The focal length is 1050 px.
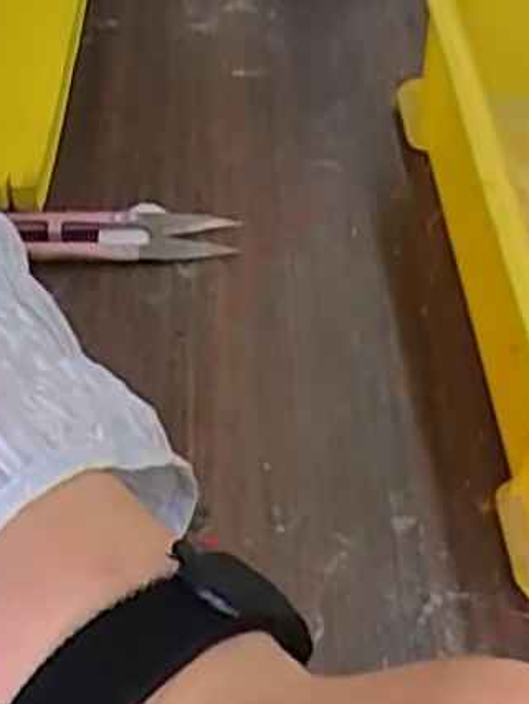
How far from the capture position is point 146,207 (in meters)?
0.39

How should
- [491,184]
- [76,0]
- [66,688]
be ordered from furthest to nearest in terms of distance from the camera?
[76,0] → [491,184] → [66,688]

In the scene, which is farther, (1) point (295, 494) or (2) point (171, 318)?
(2) point (171, 318)

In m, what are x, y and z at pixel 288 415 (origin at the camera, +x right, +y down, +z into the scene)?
(0.008, 0.022, 0.354)

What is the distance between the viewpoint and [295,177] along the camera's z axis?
42.2 cm

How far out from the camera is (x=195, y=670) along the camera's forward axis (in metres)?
0.20

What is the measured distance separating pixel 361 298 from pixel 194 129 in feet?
0.36

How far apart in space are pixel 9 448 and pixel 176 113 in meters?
0.24

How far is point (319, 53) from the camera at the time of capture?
1.512 ft

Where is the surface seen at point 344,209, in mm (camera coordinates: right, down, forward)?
(31, -56, 411)

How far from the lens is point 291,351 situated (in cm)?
37.2

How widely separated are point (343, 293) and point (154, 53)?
160 mm

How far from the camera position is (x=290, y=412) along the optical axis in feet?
1.16

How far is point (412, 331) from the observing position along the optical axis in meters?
0.38

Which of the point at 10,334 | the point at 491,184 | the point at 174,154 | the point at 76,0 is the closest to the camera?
the point at 10,334

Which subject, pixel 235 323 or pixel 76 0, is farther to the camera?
pixel 76 0

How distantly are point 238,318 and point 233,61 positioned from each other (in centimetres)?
13.2

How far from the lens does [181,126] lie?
0.44 m

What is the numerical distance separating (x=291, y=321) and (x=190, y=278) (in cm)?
4.0

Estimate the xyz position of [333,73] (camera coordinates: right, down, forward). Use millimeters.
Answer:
(30, -120, 454)

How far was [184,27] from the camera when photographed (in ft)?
1.54

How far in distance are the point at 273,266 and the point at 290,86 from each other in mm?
96

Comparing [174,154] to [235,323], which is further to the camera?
[174,154]
